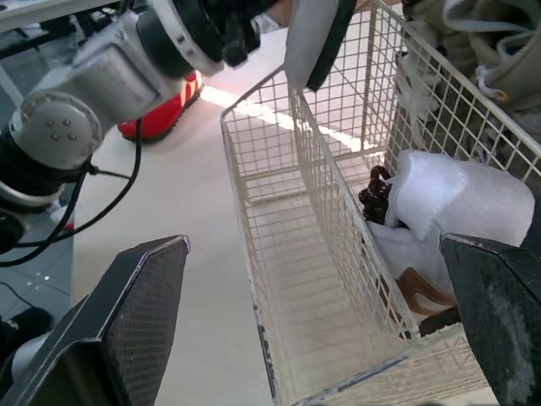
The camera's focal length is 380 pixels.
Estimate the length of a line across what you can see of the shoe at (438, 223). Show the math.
Real span ≈ 6.5 cm
Edge pixels: (382, 254), (519, 181)
Span in the image = √((519 − 382)² + (254 − 181)²) = 155 px
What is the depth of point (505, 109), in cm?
16.4
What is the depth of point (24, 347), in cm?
35.7
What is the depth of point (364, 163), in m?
0.415
